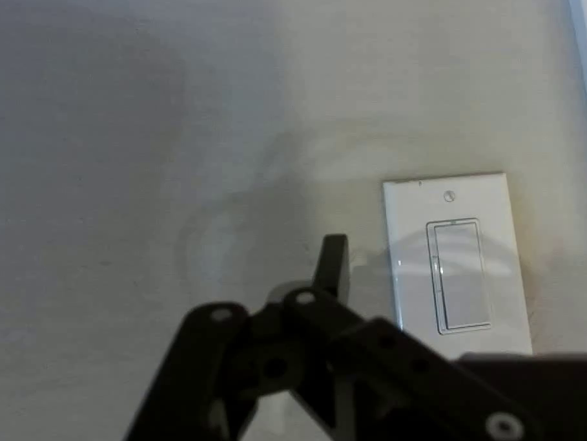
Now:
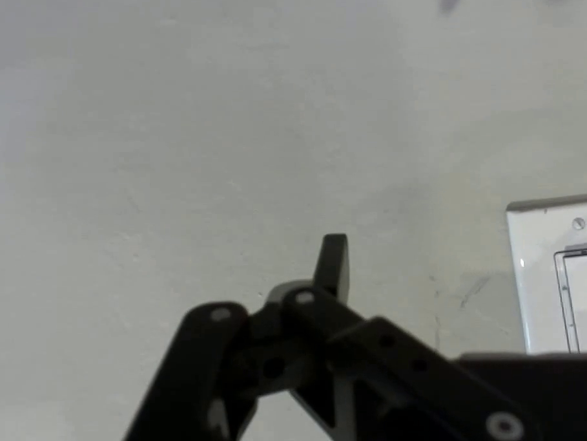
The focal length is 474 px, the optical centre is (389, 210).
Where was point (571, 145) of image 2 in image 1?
[445, 122]
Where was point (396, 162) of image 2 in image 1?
[272, 125]
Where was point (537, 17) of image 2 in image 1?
out of view
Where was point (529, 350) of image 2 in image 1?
[400, 316]
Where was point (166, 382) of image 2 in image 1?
on the gripper
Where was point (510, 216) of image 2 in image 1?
[387, 187]
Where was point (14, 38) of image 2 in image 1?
out of view
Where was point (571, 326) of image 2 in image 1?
[439, 292]
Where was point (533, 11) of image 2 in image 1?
out of view
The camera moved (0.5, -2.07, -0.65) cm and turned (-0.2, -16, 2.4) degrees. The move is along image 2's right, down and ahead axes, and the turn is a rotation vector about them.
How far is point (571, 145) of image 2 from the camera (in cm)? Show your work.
In image 1: (445, 122)
Lens distortion: small
Corrected for the turn = (445, 122) rotated by (0.2, 16, -2.4) degrees = (583, 108)
Parallax in y = 108 - 145 = -37 px
Pixels from centre = 108 - 210 = -102 px
Depth = (focal length · move down - pixels from centre · move ahead) / parallax = (474 · (-2.07) - (-102) · (-0.65)) / (-37) = (-981.18 - 66.3) / (-37) = -1047.48 / (-37) = 28.3 cm
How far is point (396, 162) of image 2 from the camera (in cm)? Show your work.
In image 1: (272, 125)
Lens distortion: small
Corrected for the turn = (272, 125) rotated by (0.2, 16, -2.4) degrees = (403, 128)
Parallax in y = 128 - 162 = -34 px
Pixels from centre = 128 - 210 = -82 px
Depth = (focal length · move down - pixels from centre · move ahead) / parallax = (474 · (-2.07) - (-82) · (-0.65)) / (-34) = (-981.18 - 53.3) / (-34) = -1034.48 / (-34) = 30.4 cm
